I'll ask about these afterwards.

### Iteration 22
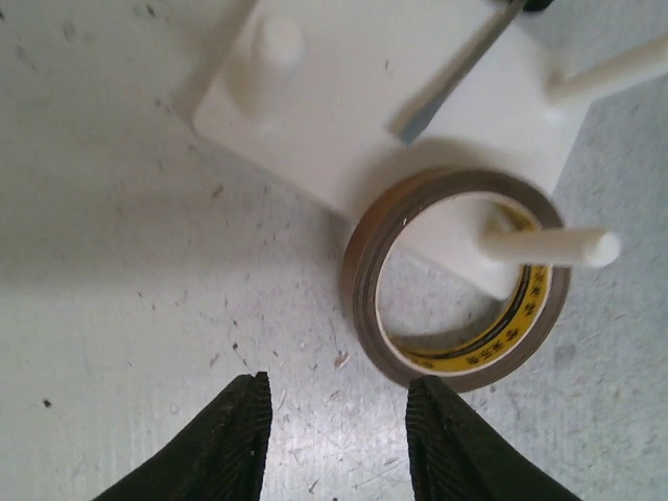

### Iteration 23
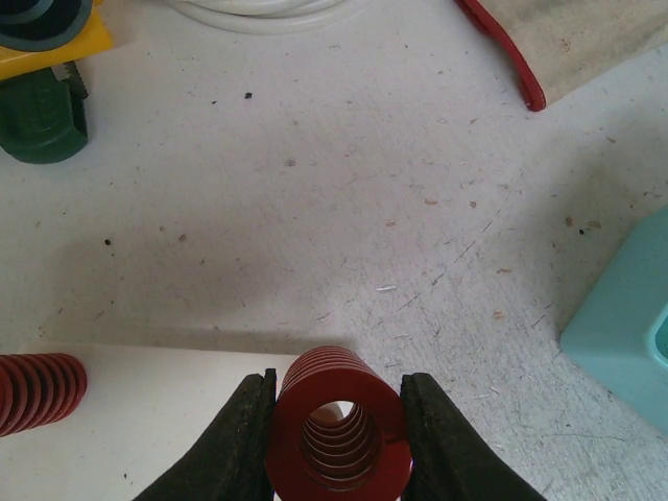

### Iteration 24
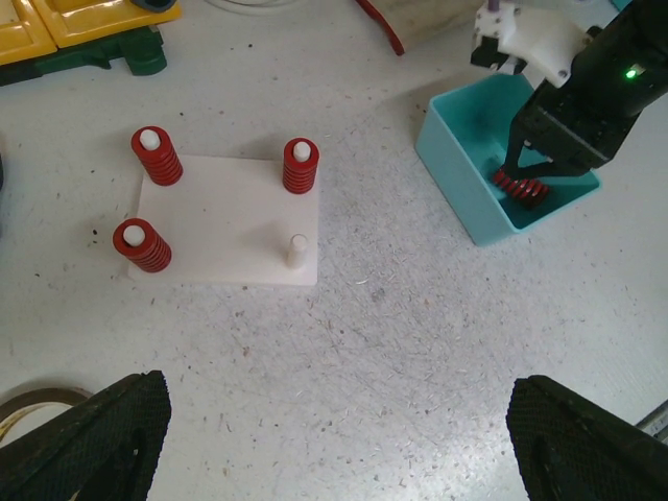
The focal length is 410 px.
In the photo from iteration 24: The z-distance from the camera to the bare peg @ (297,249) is 0.310 meters.
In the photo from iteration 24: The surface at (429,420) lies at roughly 0.352 meters from the camera.
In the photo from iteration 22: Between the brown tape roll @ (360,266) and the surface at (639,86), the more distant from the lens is the surface at (639,86).
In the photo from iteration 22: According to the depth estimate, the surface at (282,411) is 0.176 meters from the camera.
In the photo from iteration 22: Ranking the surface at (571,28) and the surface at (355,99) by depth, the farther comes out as the surface at (571,28).
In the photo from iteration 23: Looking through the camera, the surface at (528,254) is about 0.220 meters away.
